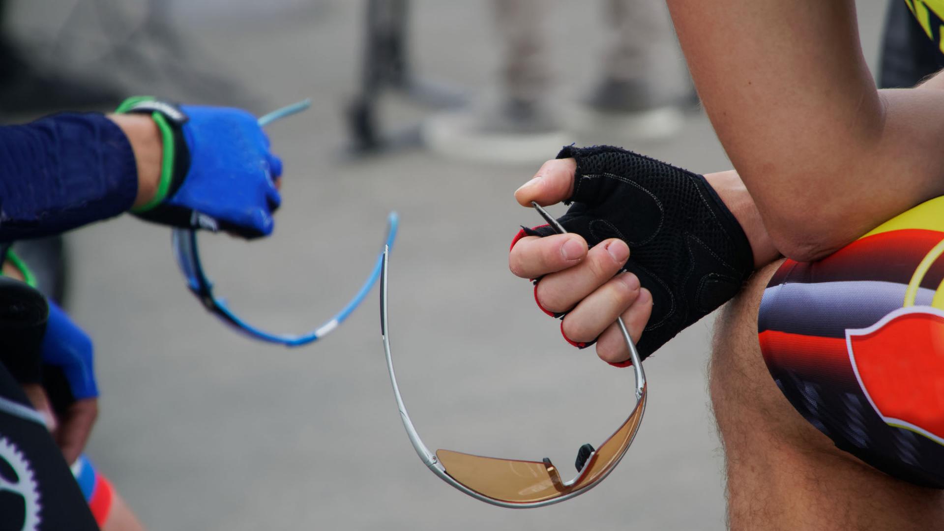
Input: In this image, is the blue fingerless cycling glove near <212, 169> narrower than 5 cm?
Output: No.
Input: Planning a pinch grasp: is the curved sunglasses frame near <443, 469> narrower than the 6 cm finger gap?
Output: No.
Input: Does the blue sunglasses near <220, 304> measure less than 30 cm from side to side?
Output: Yes.
Input: Tell me how far into the scene the black fingerless cycling glove near <659, 234> sits, measured from the camera. In cm, please.
Output: 73.7 cm.
Input: How far is the curved sunglasses frame near <443, 469> from the amber tinted lens near <536, 472> in cm?
Output: 5.4 cm.
Input: How wide is the black fingerless cycling glove near <659, 234> where the fingers would close on it in cm?
Output: 11.0 cm.
Input: How far from the camera would you say the amber tinted lens near <536, 472> is in cm?
Output: 71.5 cm.
